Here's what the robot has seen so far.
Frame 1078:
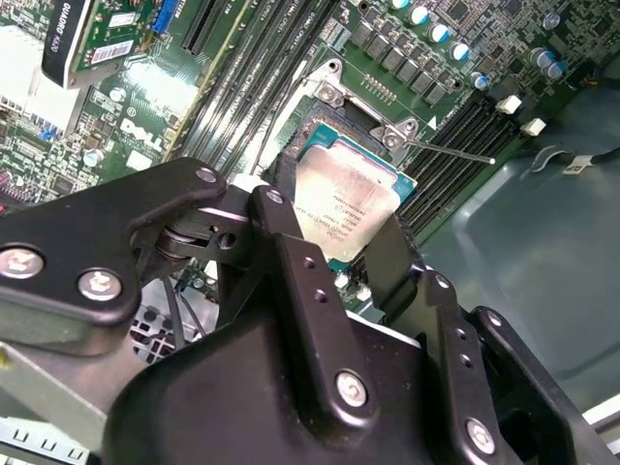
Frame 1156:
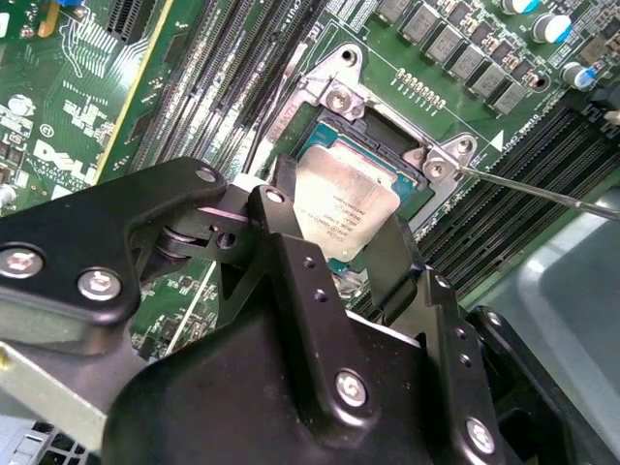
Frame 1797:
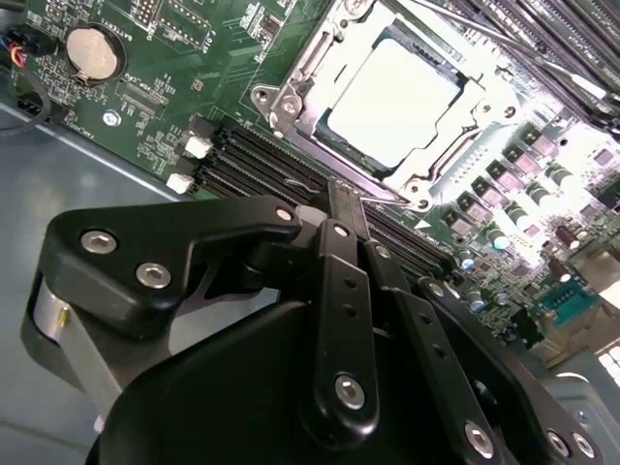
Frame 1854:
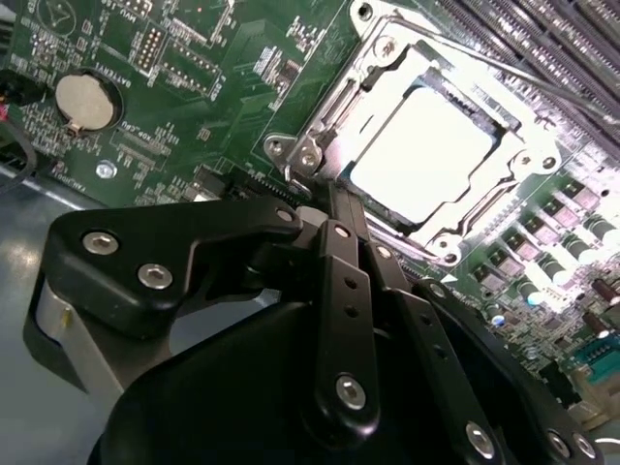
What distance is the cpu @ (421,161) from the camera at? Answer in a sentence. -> The cpu @ (421,161) is at a depth of 146 millimeters.
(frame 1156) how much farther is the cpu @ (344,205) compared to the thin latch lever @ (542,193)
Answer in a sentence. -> Relative to the thin latch lever @ (542,193), the cpu @ (344,205) is further back by 43 millimeters.
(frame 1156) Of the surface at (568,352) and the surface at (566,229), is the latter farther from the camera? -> Yep.
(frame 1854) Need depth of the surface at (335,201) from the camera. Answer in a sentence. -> As far as I can tell, the surface at (335,201) is 142 millimeters from the camera.
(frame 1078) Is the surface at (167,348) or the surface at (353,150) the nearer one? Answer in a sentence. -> In the depth comparison of the surface at (167,348) and the surface at (353,150), the closer one is the surface at (353,150).
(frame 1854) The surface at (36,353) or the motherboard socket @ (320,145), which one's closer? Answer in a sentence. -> Comparing the motherboard socket @ (320,145) and the surface at (36,353), the smaller distance from the camera belongs to the surface at (36,353).
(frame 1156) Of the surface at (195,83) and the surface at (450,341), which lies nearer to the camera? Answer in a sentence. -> In the depth comparison of the surface at (195,83) and the surface at (450,341), the closer one is the surface at (450,341).
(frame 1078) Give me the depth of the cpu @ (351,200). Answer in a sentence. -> The range from the camera to the cpu @ (351,200) is 153 millimeters.
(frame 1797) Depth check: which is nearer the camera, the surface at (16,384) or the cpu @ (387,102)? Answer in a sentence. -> Between the surface at (16,384) and the cpu @ (387,102), the one closer to the camera is the cpu @ (387,102).
